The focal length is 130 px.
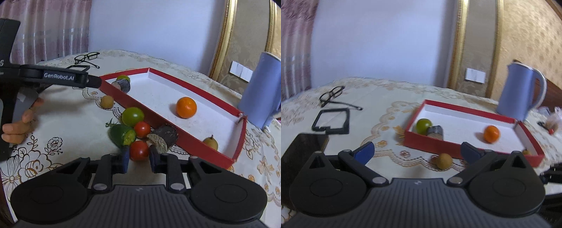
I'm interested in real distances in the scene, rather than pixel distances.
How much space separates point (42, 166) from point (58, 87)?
244 mm

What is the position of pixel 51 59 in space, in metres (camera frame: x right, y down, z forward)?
(-0.790, -0.523, 0.906)

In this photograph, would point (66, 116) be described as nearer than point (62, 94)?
Yes

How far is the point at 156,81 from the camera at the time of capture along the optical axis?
395 millimetres

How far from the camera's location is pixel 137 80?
0.38 metres

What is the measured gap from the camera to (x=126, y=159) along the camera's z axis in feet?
0.34

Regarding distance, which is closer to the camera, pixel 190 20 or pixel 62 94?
pixel 62 94

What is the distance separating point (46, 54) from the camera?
32.46 inches

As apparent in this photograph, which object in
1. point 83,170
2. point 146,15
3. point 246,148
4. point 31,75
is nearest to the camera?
point 83,170

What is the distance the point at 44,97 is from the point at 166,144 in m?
0.29

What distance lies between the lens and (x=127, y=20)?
36.05 inches

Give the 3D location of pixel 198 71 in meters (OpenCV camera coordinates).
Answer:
(0.457, -0.350, 0.896)

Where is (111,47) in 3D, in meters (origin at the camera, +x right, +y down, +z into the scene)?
(-0.258, -0.669, 1.109)

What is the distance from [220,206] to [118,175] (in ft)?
0.41

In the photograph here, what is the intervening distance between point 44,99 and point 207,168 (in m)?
0.33

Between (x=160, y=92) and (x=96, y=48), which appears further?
(x=96, y=48)

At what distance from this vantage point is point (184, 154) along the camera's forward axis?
0.18m

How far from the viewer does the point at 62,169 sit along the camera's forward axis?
0.225 ft

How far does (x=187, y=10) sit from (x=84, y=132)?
3.437 feet

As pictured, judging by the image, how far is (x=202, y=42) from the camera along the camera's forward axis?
0.77m

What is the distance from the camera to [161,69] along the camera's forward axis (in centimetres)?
52.2

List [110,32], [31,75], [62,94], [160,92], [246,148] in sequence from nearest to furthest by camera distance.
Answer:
1. [31,75]
2. [246,148]
3. [62,94]
4. [160,92]
5. [110,32]

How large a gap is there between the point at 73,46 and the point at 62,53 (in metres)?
0.14
